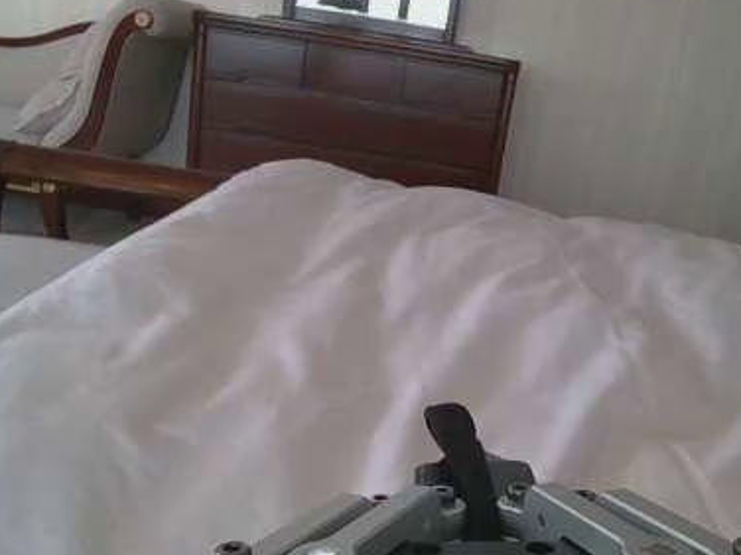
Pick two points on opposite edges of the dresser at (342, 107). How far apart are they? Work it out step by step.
Actual size ≈ 114.4 cm
Edges: (192, 91), (507, 125)
Size in the image = sqrt((507 - 192)^2 + (125 - 91)^2) = 317 px
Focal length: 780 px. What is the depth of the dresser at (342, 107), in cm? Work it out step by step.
Depth = focal length * actual size / size in the image = 780 * 114.4 / 317 = 281.5 cm
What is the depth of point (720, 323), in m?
0.83
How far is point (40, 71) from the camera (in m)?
3.07
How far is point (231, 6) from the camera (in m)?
3.16
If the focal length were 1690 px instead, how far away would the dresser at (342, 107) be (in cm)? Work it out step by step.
Depth = focal length * actual size / size in the image = 1690 * 114.4 / 317 = 609.9 cm
